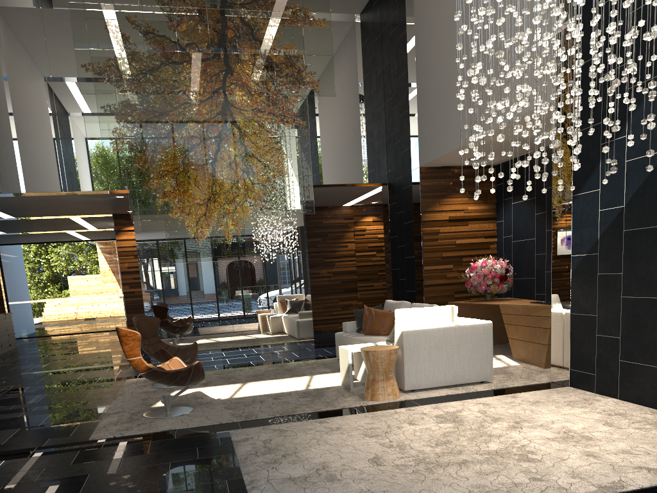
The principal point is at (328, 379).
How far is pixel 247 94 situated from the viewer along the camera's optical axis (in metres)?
8.07

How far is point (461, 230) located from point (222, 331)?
4.26 meters

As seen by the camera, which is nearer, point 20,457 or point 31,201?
point 20,457

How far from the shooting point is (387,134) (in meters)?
9.51

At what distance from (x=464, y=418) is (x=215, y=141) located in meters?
5.80

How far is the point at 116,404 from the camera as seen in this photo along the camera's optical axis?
244 inches

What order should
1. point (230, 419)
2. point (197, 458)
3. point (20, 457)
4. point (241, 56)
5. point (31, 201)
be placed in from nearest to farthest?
point (197, 458), point (20, 457), point (230, 419), point (241, 56), point (31, 201)

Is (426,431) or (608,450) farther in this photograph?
(426,431)

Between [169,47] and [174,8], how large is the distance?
1.72 ft

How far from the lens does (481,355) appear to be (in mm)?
5910

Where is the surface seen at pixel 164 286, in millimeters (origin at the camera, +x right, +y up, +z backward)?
(-2695, 1526, -9096)

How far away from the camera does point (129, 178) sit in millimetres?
7866

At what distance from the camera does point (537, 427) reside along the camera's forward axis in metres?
4.30

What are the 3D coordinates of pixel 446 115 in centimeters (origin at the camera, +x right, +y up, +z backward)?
(159, 356, -745)

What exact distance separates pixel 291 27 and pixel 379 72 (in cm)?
193

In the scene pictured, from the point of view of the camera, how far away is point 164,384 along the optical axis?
18.0ft

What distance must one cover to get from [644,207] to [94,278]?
16164mm

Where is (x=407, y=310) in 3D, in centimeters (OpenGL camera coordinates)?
(84, 74, -589)

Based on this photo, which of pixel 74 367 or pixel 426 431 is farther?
pixel 74 367

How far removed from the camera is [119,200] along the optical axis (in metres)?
9.70

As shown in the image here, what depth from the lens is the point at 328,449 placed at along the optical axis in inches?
161

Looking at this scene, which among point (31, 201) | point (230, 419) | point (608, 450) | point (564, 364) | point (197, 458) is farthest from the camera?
point (31, 201)

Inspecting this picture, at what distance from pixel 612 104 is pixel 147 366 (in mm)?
4302
